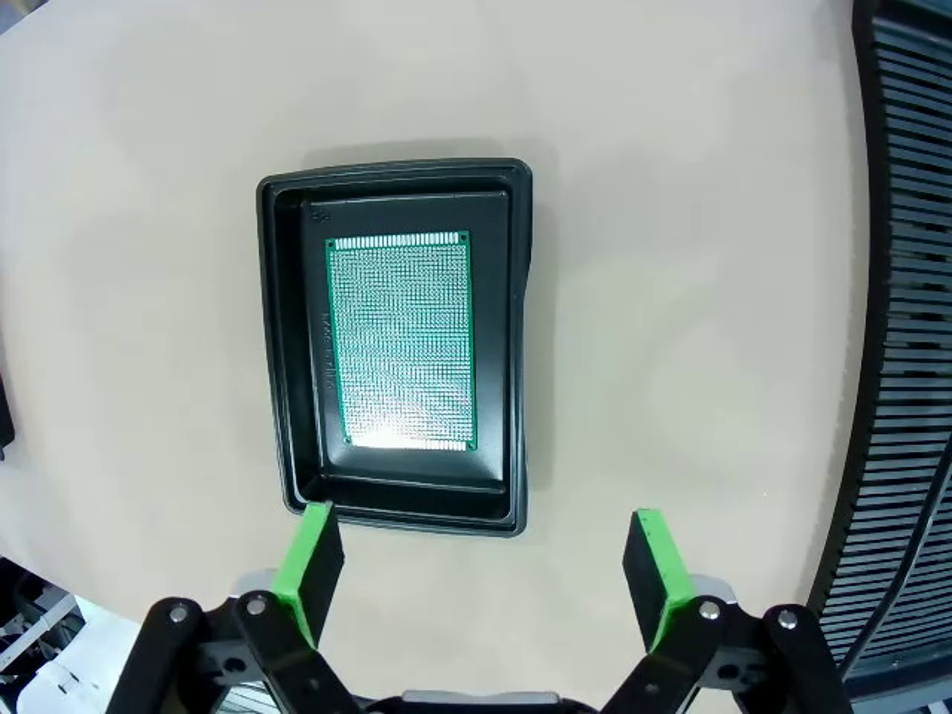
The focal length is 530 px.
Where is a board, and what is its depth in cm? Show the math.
Position in the image: (399, 342)
Edge pixels: (396, 235), (406, 448)
Size in the image = √((406 - 396)² + (448 - 235)²) = 213 px
Physical size ≈ 12.0 cm
Distance from the camera = focal length × physical size / size in the image = 530 × 12.0 / 213 = 29.9 cm
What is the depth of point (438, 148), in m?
0.258
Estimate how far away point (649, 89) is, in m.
0.231
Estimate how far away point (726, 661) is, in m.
0.086
